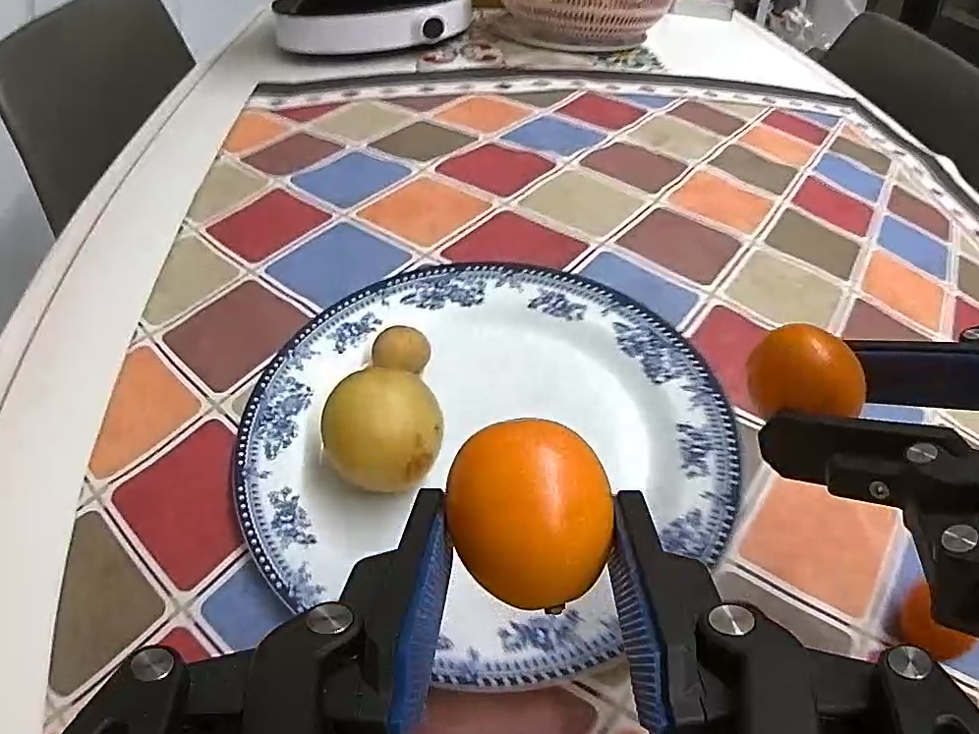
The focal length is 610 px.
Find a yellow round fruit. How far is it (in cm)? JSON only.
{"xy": [381, 431], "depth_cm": 21.3}
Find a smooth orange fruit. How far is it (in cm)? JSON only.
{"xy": [532, 513], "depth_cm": 10.7}
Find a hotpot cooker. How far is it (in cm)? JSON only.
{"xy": [372, 17], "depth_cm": 55.6}
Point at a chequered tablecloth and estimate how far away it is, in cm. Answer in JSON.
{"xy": [635, 198], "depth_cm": 41.4}
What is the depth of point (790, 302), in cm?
34.5
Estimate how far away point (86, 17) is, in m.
0.54
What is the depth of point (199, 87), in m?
0.56
